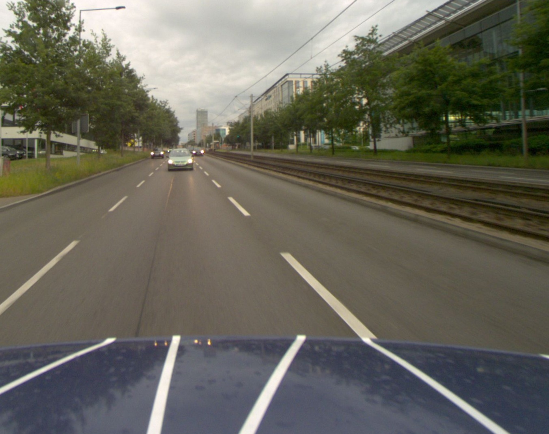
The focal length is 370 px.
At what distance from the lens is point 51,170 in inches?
637

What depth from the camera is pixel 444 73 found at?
3307cm

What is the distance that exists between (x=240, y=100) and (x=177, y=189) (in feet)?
96.2

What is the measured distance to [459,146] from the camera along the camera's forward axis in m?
43.4

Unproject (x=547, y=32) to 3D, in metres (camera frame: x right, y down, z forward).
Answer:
(14.10, -10.14, 22.94)

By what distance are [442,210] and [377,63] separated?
37.6m

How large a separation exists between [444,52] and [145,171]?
26628 mm

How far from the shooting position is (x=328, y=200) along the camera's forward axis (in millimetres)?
11460

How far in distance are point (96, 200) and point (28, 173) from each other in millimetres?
6425

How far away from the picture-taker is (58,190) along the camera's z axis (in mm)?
13486

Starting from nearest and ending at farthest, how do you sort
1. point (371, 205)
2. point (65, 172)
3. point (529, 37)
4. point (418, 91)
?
point (371, 205) → point (65, 172) → point (529, 37) → point (418, 91)

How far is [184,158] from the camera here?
2484 cm

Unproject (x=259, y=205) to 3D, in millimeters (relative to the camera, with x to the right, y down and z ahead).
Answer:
(-508, -328, 10638)

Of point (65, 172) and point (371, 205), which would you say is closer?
point (371, 205)

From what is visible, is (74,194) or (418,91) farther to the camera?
(418,91)

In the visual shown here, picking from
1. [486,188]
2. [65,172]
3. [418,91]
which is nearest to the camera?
[486,188]

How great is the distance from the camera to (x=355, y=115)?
46558 millimetres

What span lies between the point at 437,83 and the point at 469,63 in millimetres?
2539

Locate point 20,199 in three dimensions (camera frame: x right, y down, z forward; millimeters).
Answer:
(-8796, -425, 11199)

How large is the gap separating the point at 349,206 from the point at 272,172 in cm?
1218

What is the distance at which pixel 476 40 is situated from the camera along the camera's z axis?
51.8 m

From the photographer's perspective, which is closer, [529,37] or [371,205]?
[371,205]

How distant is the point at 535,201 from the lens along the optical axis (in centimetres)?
1160
